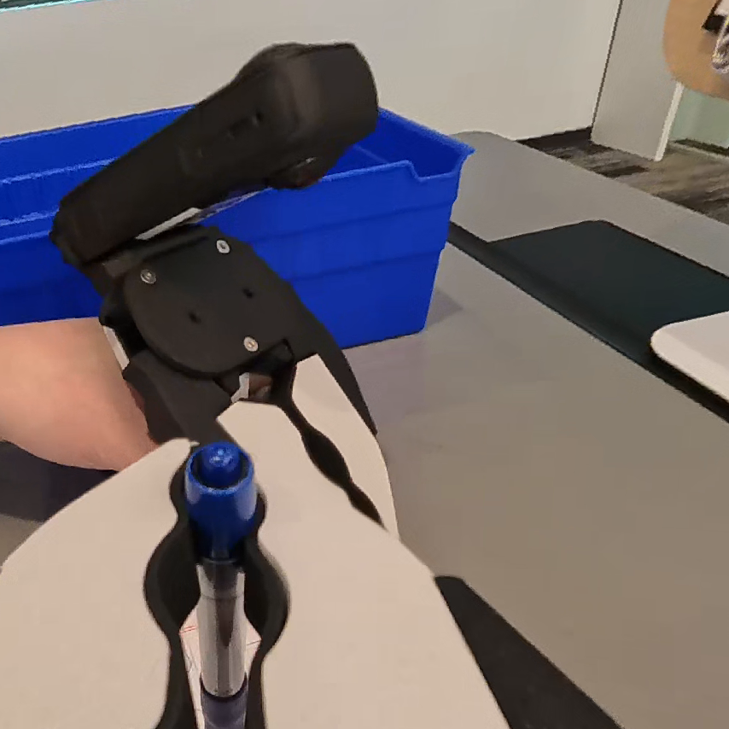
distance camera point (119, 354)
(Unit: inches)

9.2 in

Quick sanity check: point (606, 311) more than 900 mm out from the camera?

no

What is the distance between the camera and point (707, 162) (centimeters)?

337.1 cm

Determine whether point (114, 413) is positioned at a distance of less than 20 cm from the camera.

no

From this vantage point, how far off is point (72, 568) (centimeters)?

8.3 cm

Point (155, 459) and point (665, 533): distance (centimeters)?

24.7 cm

